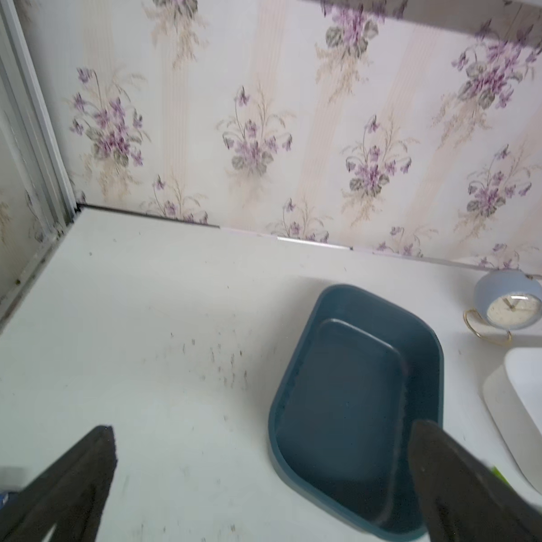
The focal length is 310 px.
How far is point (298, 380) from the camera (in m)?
0.379
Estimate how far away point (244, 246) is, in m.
0.535
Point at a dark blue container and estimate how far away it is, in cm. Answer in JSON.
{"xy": [344, 403], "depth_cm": 37.3}
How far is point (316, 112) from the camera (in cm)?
47.6
